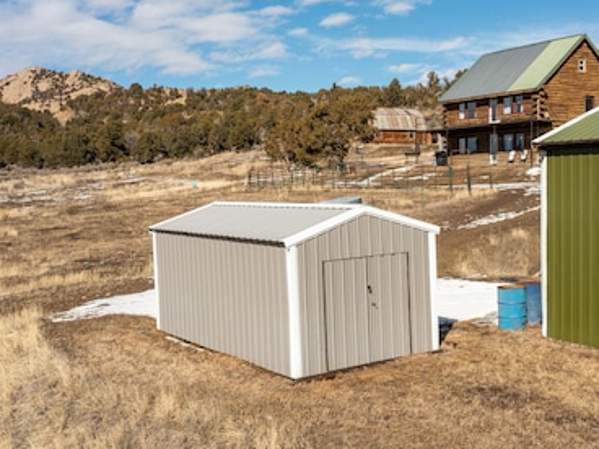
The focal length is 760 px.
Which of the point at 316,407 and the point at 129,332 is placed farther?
the point at 129,332

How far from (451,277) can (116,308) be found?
31.1ft

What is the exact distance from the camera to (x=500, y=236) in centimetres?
2529

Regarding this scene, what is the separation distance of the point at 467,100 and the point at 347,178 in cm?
1163

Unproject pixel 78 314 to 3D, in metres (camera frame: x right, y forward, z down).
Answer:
(-5.37, 19.35, 2.22)

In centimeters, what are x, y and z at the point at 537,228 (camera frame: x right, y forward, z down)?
(823, 2561, 14)

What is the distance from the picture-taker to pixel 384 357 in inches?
530

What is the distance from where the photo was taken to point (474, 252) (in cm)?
2375

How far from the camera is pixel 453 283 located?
69.3 ft

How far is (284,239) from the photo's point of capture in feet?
40.7

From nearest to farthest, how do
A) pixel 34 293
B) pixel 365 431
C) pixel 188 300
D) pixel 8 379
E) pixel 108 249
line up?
pixel 365 431
pixel 8 379
pixel 188 300
pixel 34 293
pixel 108 249

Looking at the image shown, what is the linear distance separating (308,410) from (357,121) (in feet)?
131

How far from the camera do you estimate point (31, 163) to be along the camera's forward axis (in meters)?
82.7

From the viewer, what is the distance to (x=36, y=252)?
3044 cm

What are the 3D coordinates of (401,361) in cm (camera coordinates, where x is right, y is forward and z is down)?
(181, 1343, 245)

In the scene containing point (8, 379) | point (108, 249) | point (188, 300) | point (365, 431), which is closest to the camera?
point (365, 431)

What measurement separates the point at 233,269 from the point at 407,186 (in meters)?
27.1

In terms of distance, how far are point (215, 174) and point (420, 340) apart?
46800mm

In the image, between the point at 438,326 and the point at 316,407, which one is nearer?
the point at 316,407

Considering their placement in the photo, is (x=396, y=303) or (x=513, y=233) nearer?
(x=396, y=303)

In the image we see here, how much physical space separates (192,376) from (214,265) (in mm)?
2483

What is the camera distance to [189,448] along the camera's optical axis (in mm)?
9716

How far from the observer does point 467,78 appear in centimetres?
5321
